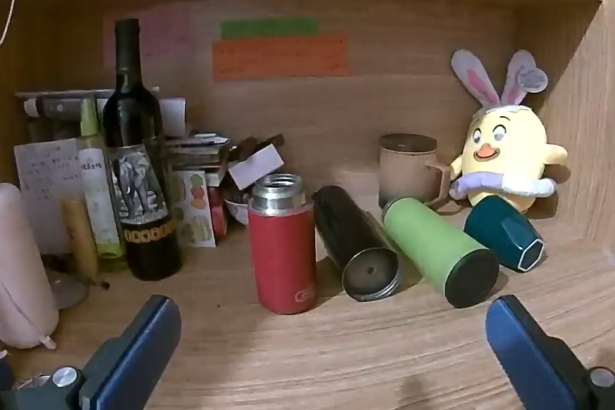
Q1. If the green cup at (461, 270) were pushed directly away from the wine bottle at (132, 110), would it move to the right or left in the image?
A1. right

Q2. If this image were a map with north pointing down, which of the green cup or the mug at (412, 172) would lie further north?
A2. the green cup

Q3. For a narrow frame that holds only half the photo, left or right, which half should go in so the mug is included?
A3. right

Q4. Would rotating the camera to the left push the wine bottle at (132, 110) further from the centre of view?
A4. no

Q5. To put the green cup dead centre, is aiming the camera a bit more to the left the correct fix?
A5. no

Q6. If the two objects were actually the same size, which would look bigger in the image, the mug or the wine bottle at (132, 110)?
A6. the wine bottle

